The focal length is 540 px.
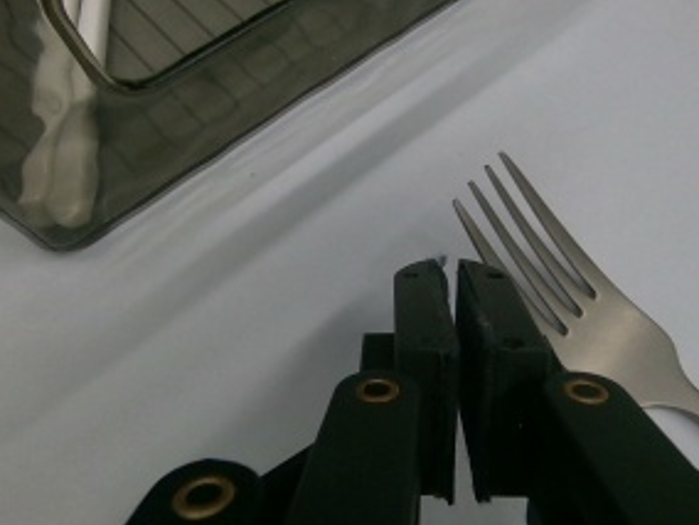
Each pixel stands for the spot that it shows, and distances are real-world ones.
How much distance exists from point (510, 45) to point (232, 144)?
0.086m

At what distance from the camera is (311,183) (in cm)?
14.3

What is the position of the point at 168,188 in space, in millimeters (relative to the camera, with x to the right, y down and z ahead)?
(-46, -19, 143)

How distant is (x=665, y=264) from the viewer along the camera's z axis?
12.3 cm

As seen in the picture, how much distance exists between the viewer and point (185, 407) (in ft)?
0.402

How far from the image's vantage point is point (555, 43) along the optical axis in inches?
6.11

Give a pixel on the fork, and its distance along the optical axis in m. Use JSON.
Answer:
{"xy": [569, 301], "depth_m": 0.108}

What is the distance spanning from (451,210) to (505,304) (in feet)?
0.186

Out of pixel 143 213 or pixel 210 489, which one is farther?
pixel 143 213

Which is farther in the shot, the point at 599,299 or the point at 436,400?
the point at 599,299

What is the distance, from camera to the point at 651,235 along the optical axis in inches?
4.98

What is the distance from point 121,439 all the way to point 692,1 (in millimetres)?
200

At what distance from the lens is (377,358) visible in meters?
0.083

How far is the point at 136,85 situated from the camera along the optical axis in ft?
0.380

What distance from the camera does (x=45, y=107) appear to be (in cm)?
10.7

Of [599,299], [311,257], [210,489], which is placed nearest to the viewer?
[210,489]

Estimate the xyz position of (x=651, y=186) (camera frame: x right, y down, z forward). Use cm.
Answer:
(7.9, -2.0, 13.2)

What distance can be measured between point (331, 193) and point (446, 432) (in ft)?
0.269
